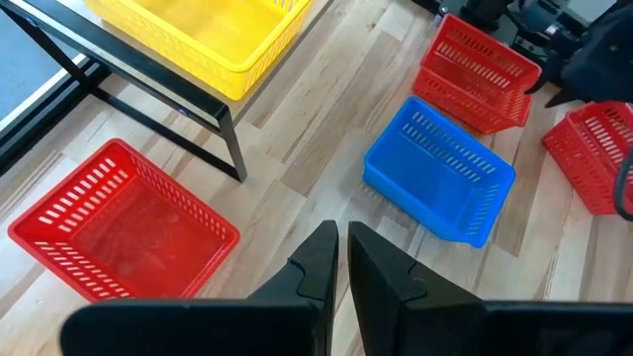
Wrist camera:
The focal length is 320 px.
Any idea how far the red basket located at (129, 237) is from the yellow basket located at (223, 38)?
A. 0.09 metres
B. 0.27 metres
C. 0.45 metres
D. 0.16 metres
B
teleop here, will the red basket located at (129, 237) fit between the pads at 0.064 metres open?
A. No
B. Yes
A
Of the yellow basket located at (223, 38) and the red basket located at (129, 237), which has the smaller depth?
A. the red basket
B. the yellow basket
A
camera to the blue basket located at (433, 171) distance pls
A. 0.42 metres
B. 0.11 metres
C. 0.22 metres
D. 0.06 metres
A
